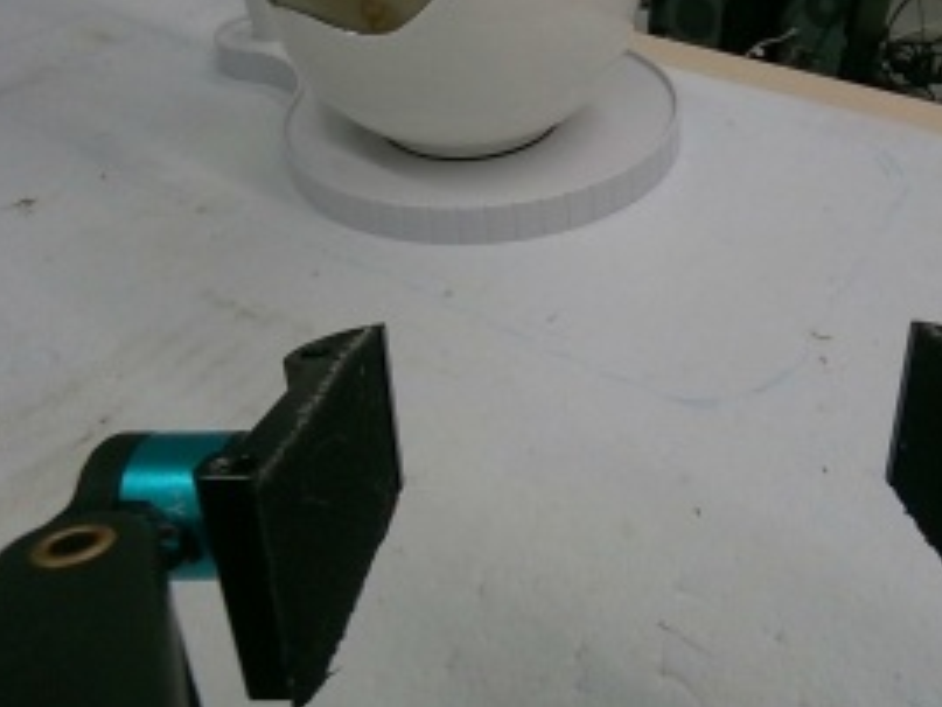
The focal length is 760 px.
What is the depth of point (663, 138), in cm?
30.3
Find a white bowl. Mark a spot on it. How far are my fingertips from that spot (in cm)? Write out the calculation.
Where the fingertips would meet: at (644, 460), depth ≈ 11.2 cm
White bowl: at (463, 82), depth ≈ 24.8 cm
Ahead = object depth - fingertip depth = 24.8 - 11.2 = 13.6 cm
Right of the fingertips ≈ -4.8 cm
Down from the fingertips ≈ -11.5 cm
Distance = √(ahead² + right² + down²) = √(13.6² + (-4.8)² + (-11.5)²) = 18.4 cm
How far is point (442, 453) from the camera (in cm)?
20.7
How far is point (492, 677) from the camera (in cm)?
16.4
